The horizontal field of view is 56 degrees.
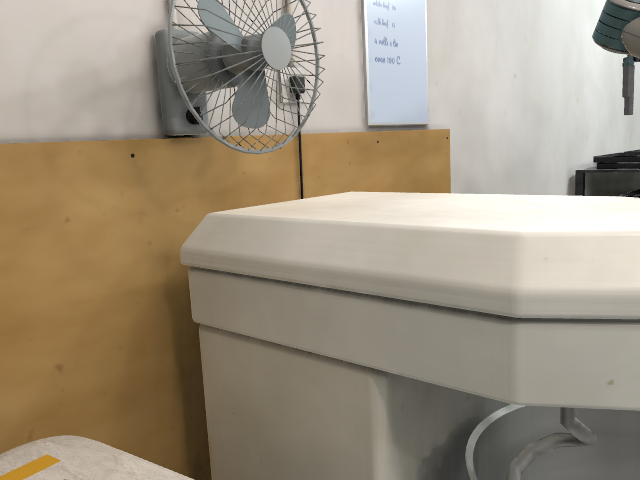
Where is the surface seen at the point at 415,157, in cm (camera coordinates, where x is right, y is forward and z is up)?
(29.4, 184.7, 25.4)

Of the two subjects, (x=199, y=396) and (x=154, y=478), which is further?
(x=199, y=396)

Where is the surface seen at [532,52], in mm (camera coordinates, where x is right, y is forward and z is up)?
(879, 2477, 775)

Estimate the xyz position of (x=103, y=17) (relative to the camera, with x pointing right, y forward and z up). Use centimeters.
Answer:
(-38.8, 107.3, 39.9)

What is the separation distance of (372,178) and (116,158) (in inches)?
31.02

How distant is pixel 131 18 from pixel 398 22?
872 millimetres

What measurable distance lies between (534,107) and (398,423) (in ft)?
6.59

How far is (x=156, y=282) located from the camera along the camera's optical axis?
1.18 metres

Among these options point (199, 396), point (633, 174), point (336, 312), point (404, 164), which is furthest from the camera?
point (633, 174)

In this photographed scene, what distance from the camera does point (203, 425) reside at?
1.29m

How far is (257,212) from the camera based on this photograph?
105.8cm

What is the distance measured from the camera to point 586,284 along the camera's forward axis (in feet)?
2.15

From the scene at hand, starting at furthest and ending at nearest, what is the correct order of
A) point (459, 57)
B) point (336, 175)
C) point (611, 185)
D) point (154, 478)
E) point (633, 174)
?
point (633, 174)
point (611, 185)
point (459, 57)
point (336, 175)
point (154, 478)

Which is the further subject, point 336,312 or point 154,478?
point 336,312

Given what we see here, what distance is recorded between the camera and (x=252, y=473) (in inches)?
41.75

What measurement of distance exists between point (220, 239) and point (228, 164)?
314 mm

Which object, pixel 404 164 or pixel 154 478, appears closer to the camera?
pixel 154 478

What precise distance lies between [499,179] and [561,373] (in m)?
1.74

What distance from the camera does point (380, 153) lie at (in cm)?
170.9

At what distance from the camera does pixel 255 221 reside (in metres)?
1.00

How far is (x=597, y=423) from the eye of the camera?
110.4 centimetres

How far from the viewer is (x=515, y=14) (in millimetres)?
2333

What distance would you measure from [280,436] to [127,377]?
344 millimetres
